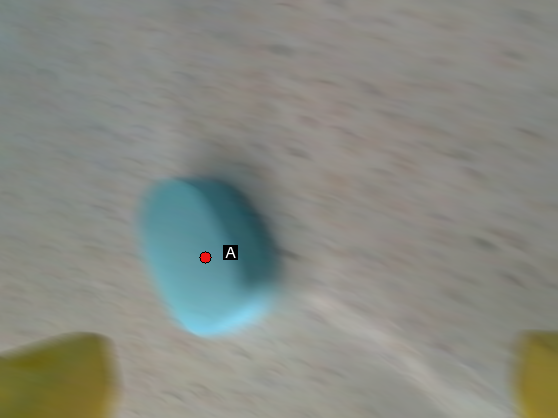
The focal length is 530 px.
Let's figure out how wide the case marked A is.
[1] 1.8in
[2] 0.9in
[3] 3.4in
1

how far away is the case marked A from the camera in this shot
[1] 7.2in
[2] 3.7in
1

